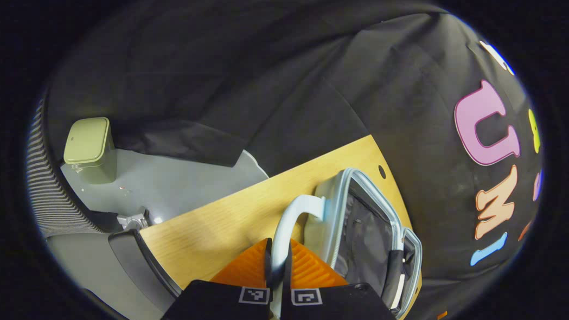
Question: Find the real distance, not the image one, between the spot at (302, 42) and the spot at (416, 89). [centimetres]
Answer: 43 centimetres

Question: Say which is nearer to the lens: the spot at (197, 190) or the spot at (302, 42).
Answer: the spot at (302, 42)

Question: I want to know how far the spot at (240, 158) is from the camera. [centimetres]
Answer: 95 centimetres

